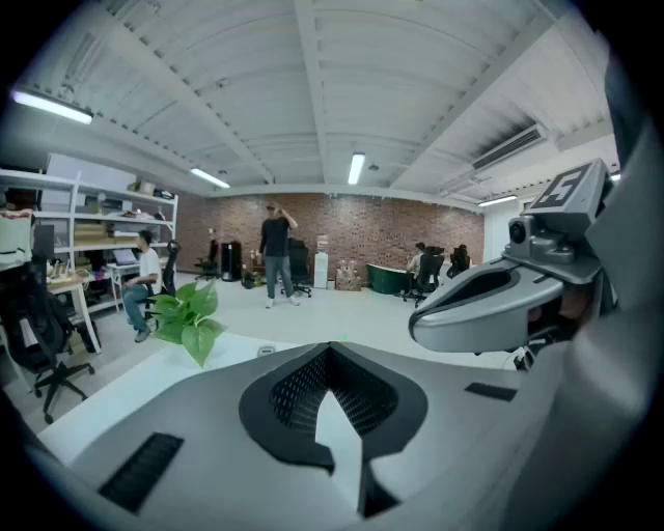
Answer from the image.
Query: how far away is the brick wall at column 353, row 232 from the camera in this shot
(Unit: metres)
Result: 3.94 meters
